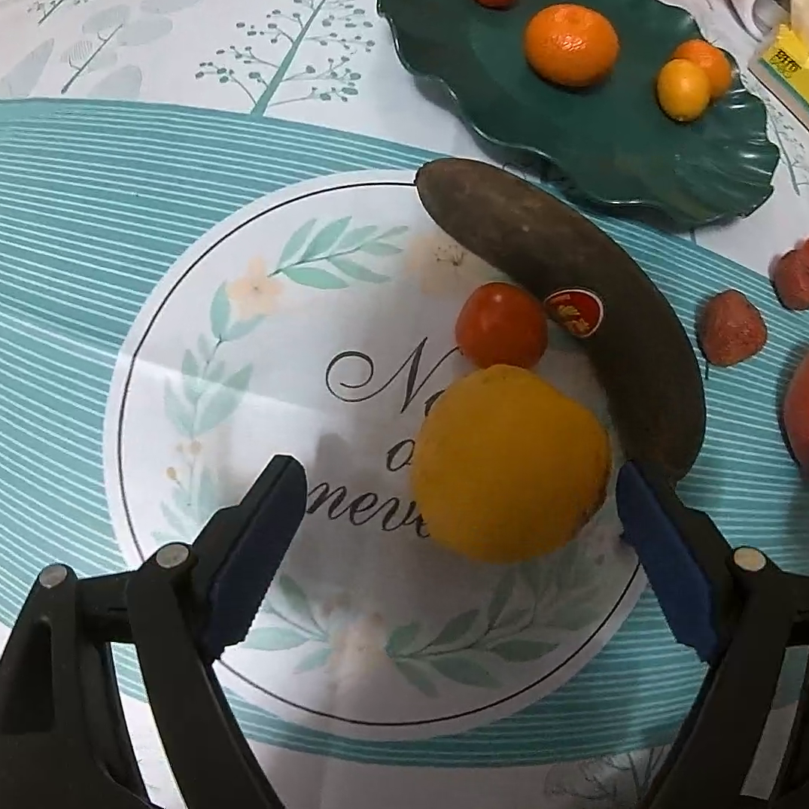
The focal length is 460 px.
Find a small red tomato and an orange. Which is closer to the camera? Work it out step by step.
Small red tomato: pixel (502, 321), depth ≈ 13.8 cm
Orange: pixel (573, 46), depth ≈ 17.4 cm
Compare the depths: 13.8 < 17.4
Closer: small red tomato
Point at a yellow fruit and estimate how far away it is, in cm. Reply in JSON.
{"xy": [510, 460], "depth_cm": 10.1}
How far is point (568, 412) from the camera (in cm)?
11.0
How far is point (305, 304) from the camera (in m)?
0.148
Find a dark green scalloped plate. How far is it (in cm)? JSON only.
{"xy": [610, 138], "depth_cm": 20.1}
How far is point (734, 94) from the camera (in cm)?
23.3
